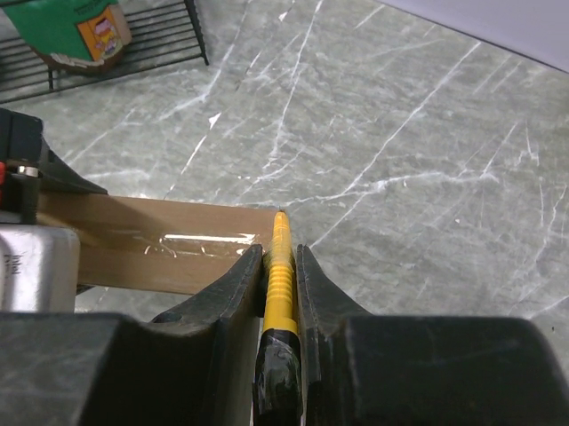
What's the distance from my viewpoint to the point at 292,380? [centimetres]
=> approximately 7.7 cm
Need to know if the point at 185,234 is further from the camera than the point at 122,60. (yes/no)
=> no
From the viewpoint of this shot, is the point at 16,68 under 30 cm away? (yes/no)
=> no
